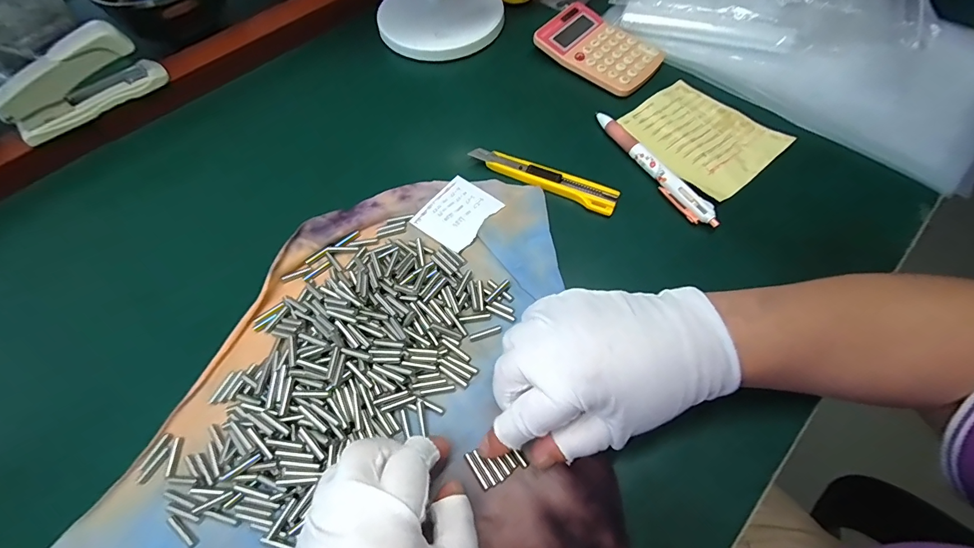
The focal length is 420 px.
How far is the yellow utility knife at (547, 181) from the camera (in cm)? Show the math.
Edges: (468, 152), (616, 204)
Actual size across the line of sight ≈ 13.0 cm
Size in pixels = √((616 − 468)² + (204 − 152)²) = 157 px
Depth = focal length × actual size / size in pixels = 420 × 13.0 / 157 = 34.8 cm
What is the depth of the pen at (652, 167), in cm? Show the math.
Edges: (596, 118), (719, 224)
Actual size across the line of sight ≈ 13.5 cm
Size in pixels = √((719 − 596)² + (224 − 118)²) = 162 px
Depth = focal length × actual size / size in pixels = 420 × 13.5 / 162 = 35.0 cm
